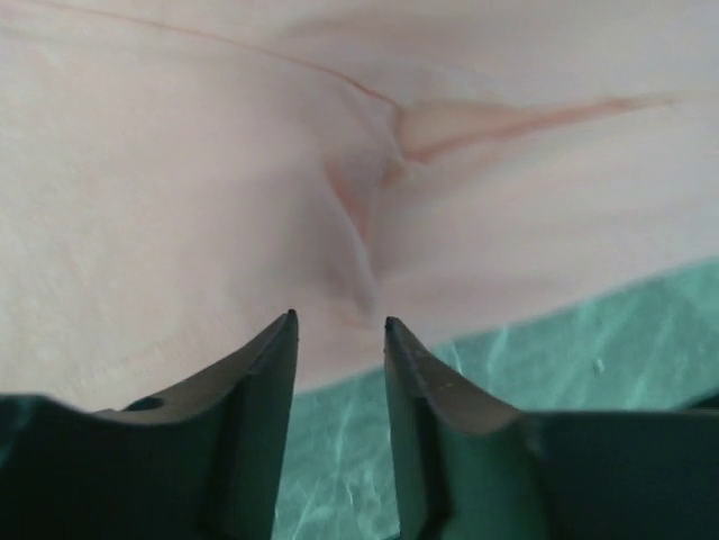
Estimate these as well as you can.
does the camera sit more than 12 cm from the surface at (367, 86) Yep.
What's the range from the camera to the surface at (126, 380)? Roughly 18.7 cm.
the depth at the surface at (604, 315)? Roughly 26.0 cm.
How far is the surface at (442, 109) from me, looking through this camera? Roughly 18.0 cm.
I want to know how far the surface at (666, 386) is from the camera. Roughly 30.7 cm.
